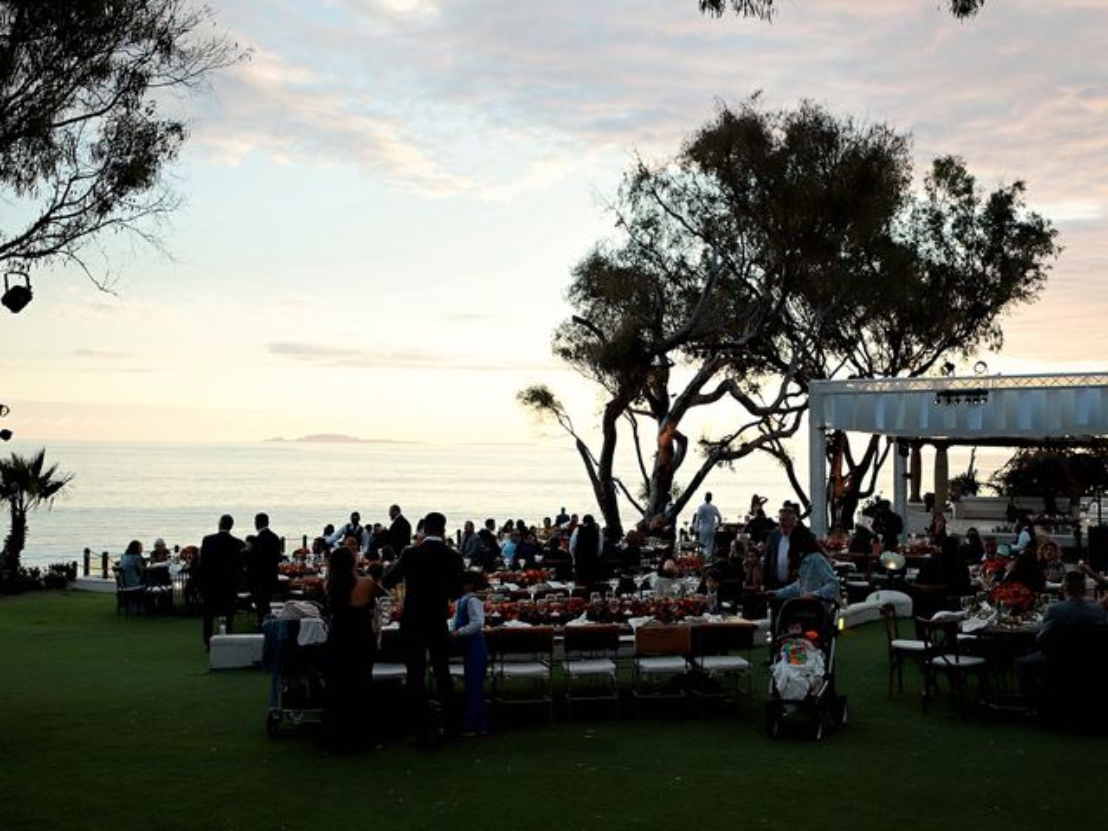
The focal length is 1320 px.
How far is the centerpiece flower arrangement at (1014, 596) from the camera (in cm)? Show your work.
Endpoints: (991, 599), (1037, 599)
True size ≈ 39.0 cm
Size in pixels = 1037 - 991 = 46 px
Distance = focal length · true size / size in pixels = 1320 · 39.0 / 46 = 1119.1 cm
